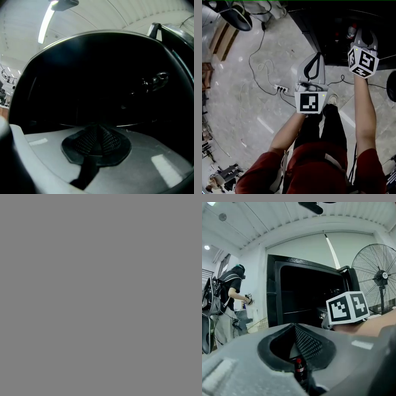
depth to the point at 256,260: 1.3 meters
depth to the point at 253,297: 1.3 meters
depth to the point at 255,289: 1.3 meters
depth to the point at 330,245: 1.1 meters
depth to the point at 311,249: 1.2 meters
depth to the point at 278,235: 1.2 meters
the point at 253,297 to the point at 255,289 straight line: 0.2 meters
